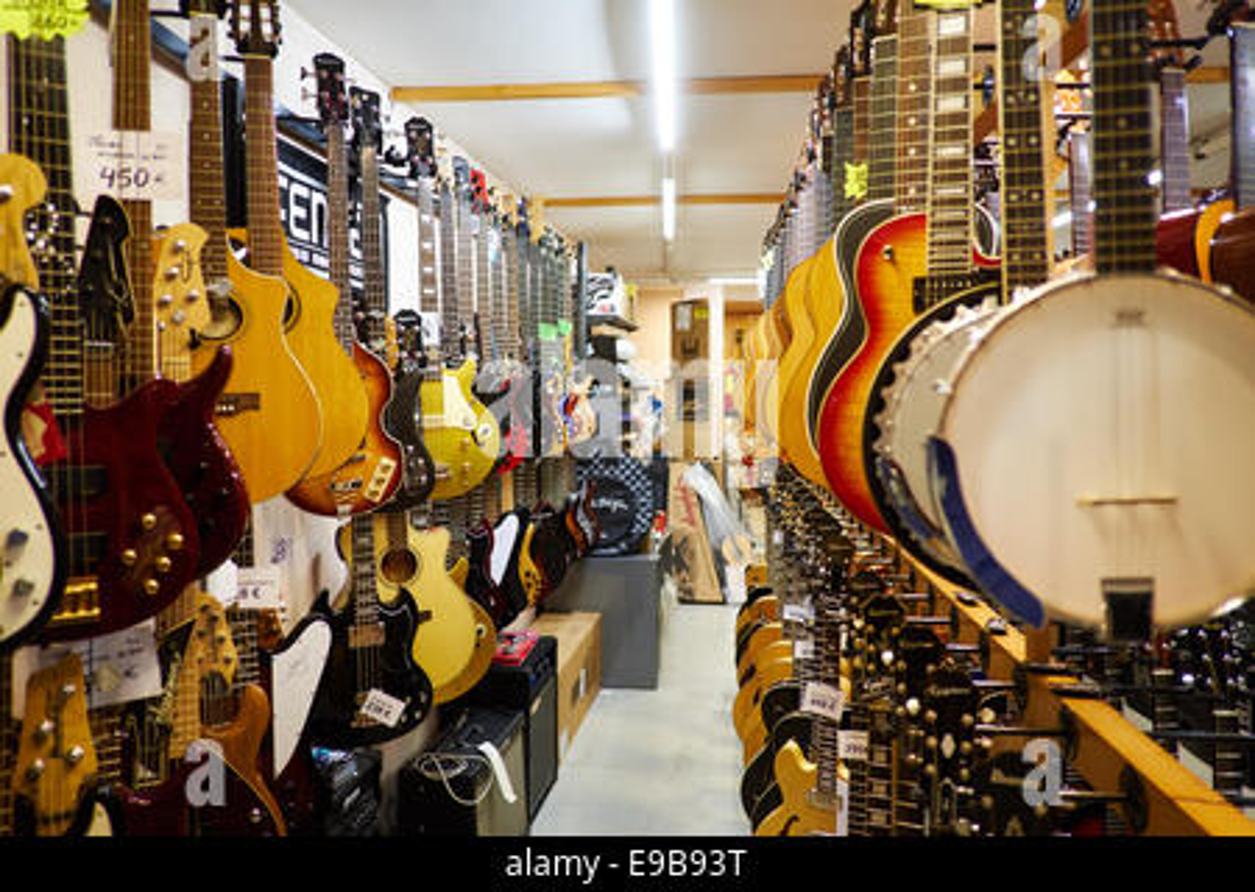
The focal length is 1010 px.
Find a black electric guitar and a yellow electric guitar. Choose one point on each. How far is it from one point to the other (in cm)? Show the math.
Black electric guitar: pixel (369, 656), depth ≈ 217.1 cm
Yellow electric guitar: pixel (430, 597), depth ≈ 240.7 cm
Offset across the image ≈ 12.5 cm
Depth offset = 240.7 − 217.1 = 23.6 cm
Distance = √(offset across the image² + depth offset²) = √(12.5² + 23.6²) = 26.7 cm
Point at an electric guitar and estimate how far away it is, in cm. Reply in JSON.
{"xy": [366, 344], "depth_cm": 220.8}
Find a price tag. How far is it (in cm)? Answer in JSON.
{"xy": [138, 165], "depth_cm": 146.1}
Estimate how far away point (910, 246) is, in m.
1.52
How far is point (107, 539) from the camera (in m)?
1.37
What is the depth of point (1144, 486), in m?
1.10
